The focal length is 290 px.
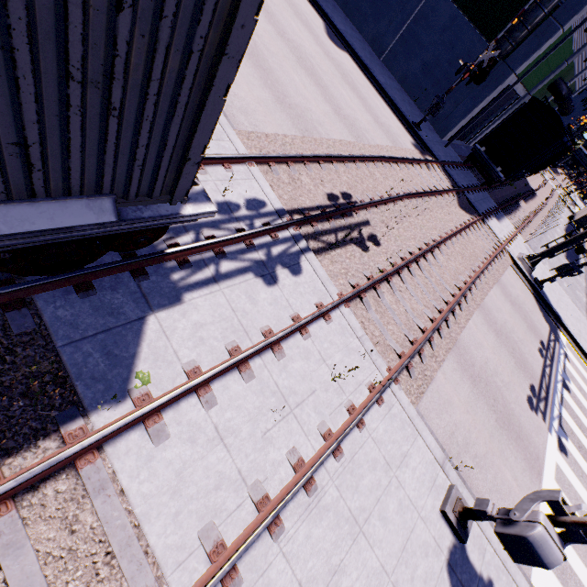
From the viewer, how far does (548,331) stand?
1538cm

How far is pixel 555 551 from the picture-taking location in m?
4.41

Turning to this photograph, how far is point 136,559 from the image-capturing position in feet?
10.7

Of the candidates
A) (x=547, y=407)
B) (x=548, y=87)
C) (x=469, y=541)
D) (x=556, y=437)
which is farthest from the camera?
(x=548, y=87)

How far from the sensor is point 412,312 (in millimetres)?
8734

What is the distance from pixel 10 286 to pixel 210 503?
3701mm

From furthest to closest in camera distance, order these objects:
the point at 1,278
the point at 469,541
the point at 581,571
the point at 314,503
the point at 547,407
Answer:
the point at 547,407 > the point at 581,571 > the point at 469,541 > the point at 314,503 > the point at 1,278

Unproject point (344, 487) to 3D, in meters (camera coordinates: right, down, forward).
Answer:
(0.86, 3.27, 4.95)

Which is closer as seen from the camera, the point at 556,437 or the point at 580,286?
the point at 556,437

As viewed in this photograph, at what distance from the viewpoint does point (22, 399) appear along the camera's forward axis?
3.40 m

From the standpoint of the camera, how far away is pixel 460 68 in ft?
53.0

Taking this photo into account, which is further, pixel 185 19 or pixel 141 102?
pixel 141 102

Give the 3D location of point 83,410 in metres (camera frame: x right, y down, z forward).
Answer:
(-2.58, 1.44, 3.61)

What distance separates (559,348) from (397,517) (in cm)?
1535

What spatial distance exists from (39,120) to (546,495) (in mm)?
8018

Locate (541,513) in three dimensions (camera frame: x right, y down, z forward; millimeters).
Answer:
(3962, 3508, 4688)

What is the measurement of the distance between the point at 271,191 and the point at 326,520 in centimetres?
696

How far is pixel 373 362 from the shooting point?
22.1ft

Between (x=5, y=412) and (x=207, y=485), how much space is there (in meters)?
2.50

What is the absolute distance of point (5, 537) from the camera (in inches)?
111

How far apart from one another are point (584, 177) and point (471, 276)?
82.5 meters

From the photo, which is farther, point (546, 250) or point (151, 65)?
point (546, 250)

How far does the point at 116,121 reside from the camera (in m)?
2.53
